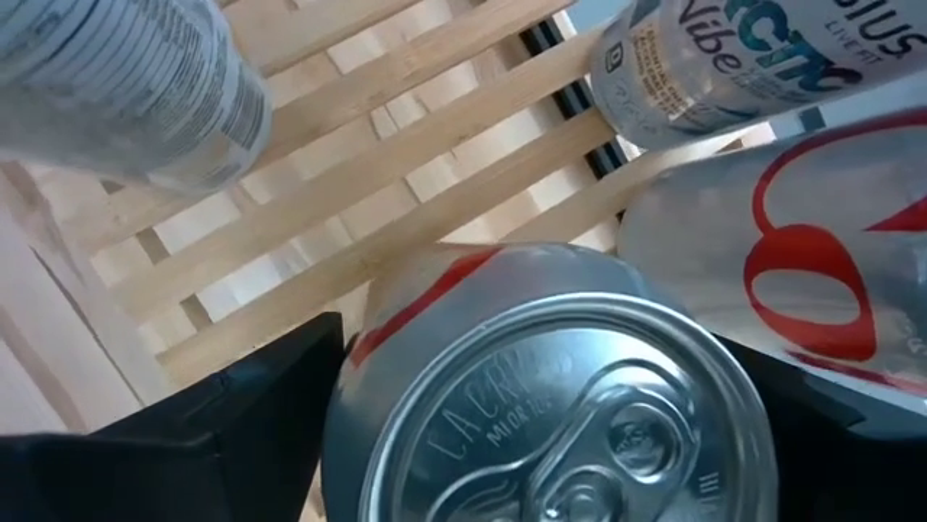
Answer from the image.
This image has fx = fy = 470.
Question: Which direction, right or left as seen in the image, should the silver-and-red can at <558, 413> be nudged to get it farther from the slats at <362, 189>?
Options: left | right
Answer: right

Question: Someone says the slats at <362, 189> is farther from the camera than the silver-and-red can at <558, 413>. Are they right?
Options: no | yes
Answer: yes

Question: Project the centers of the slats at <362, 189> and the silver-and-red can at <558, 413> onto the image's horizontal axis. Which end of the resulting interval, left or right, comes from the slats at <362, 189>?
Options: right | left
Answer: left

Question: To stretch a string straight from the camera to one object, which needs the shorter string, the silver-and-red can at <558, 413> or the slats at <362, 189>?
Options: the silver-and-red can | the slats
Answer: the silver-and-red can

